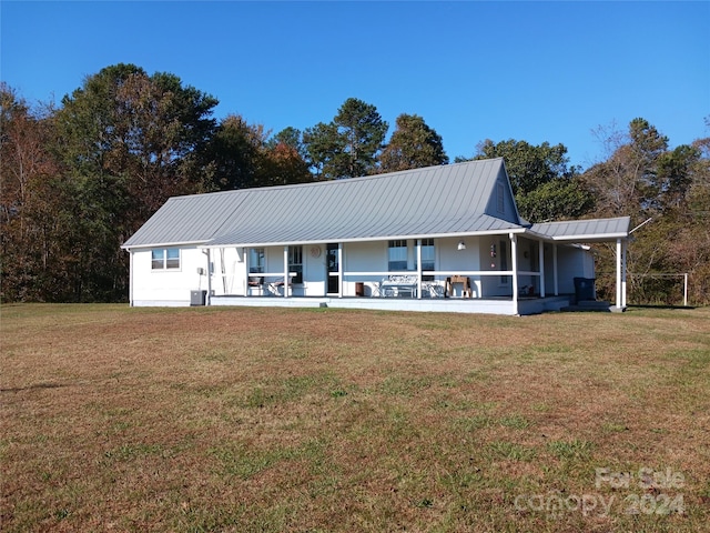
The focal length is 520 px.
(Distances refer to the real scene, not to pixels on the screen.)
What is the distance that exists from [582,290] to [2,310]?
2157 centimetres

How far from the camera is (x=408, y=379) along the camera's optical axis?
6625mm

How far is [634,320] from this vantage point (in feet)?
42.9

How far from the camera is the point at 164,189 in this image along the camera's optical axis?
31.9 metres

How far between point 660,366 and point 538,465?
4.31 meters

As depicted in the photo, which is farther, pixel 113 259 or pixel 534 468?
pixel 113 259

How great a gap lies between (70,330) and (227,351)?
5.49 meters

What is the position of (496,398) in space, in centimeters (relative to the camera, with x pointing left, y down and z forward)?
(-156, 145, 570)

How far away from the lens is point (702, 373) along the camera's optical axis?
673cm

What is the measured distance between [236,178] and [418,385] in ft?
105

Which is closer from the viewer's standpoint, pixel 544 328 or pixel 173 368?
pixel 173 368

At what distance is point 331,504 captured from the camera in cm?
336

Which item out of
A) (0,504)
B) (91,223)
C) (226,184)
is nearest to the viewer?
(0,504)

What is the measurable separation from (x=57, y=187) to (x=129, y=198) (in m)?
3.76

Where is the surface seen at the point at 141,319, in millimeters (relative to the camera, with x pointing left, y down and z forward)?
(5795, 1430, 14023)

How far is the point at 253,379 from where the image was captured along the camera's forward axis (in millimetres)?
6750

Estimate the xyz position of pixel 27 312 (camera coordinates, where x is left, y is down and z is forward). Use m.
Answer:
(11.54, 1.62, 18.19)

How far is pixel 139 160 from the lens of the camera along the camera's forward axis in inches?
1255

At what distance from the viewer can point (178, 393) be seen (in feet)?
20.0

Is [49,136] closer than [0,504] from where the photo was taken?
No

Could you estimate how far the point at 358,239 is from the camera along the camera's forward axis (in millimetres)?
16422

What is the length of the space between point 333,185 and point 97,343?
1392cm

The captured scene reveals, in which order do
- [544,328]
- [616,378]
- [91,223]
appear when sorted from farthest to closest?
1. [91,223]
2. [544,328]
3. [616,378]
